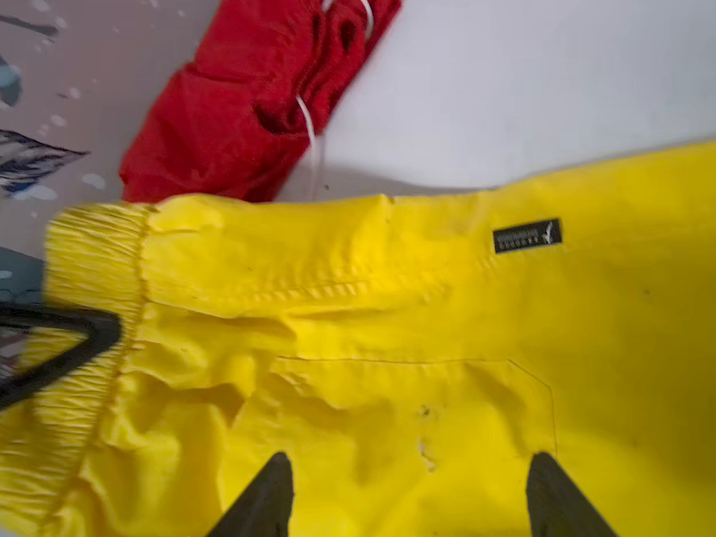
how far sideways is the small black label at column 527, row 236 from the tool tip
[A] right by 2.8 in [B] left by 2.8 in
A
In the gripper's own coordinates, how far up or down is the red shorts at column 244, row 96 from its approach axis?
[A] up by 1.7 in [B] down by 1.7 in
A
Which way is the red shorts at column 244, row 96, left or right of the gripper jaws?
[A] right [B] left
B
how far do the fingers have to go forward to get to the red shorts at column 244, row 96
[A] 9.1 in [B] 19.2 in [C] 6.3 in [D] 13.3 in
D
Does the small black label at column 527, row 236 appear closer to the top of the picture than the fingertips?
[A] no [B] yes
B
